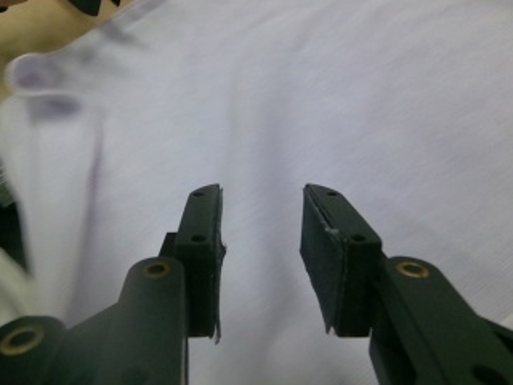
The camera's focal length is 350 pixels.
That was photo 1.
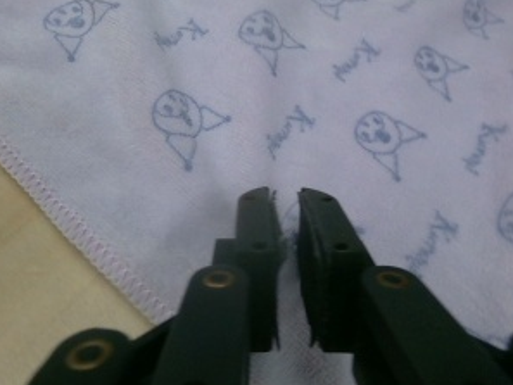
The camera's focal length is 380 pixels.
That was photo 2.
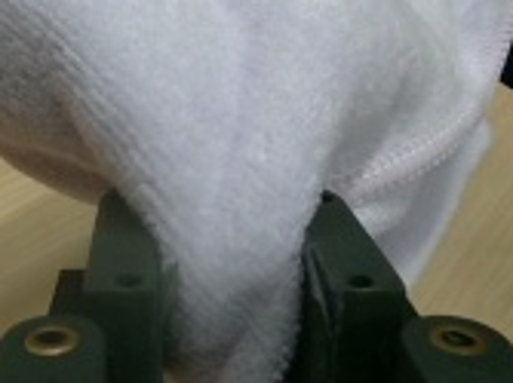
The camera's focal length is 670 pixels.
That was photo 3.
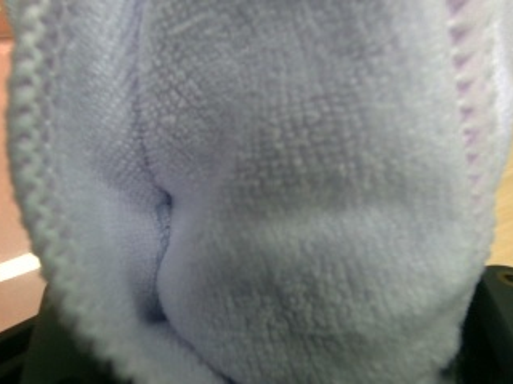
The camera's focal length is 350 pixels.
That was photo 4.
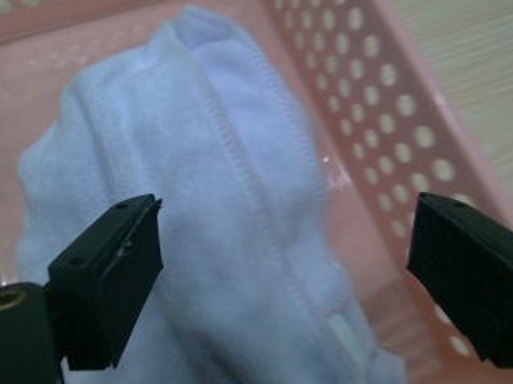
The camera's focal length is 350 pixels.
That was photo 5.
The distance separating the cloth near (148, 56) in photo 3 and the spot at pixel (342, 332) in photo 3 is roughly 4.3 cm.
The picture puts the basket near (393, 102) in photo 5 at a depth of 15.1 cm.
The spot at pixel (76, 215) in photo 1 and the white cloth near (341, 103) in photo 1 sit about 17.4 cm from each other.
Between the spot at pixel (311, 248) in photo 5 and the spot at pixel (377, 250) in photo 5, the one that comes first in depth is the spot at pixel (311, 248) in photo 5.
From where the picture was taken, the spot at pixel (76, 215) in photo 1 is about 20.7 cm away.
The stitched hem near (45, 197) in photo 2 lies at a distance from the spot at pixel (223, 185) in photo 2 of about 5.1 cm.
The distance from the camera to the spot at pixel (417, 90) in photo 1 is 20.3 cm.
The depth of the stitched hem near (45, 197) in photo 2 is 10.4 cm.
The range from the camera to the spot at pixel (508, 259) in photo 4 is 30.0 cm.
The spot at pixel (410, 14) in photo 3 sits 12.8 cm from the camera.
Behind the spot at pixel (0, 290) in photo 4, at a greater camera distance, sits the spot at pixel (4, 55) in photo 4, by 3.2 cm.
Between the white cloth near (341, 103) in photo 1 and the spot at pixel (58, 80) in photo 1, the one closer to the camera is the white cloth near (341, 103) in photo 1.
